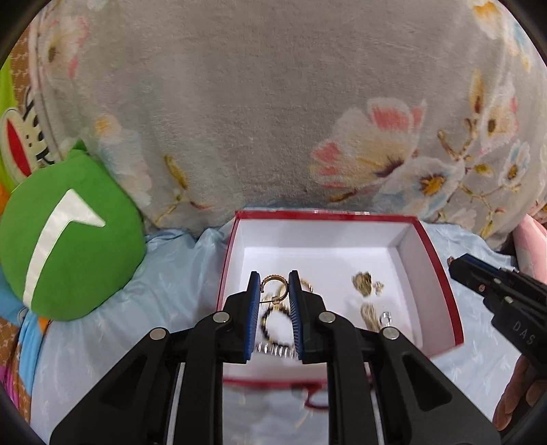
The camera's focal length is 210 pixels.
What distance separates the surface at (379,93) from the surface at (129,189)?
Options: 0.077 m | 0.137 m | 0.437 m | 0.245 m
0.437 m
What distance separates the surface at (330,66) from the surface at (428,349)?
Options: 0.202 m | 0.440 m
0.440 m
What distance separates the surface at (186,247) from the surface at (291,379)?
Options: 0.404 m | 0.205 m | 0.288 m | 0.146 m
0.288 m
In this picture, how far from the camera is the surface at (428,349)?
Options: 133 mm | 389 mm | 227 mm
227 mm
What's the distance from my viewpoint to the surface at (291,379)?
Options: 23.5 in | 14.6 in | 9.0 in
9.0 in
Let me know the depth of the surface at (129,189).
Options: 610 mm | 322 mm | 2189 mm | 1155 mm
322 mm
